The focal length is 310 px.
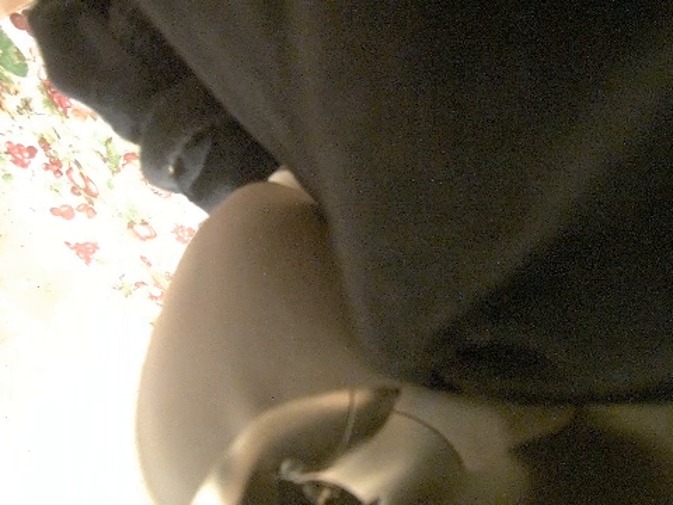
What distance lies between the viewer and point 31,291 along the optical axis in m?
0.84

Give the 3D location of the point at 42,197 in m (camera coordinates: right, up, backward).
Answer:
(-0.778, 0.134, -0.846)

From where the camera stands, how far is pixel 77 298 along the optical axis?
0.93 meters

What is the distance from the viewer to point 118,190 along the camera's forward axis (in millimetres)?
808

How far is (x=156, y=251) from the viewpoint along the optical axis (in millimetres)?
910

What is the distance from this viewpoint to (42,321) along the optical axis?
33.58 inches

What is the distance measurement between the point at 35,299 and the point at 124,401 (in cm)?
39.2

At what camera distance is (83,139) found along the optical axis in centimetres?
74.4

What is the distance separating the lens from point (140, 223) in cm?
86.1

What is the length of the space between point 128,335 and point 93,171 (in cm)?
52.2

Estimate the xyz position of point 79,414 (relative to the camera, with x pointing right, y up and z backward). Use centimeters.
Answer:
(-75.6, -43.9, -91.0)

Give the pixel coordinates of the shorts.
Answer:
[483,169]

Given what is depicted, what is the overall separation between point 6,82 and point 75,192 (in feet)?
0.77

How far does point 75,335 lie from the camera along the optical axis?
91.5cm
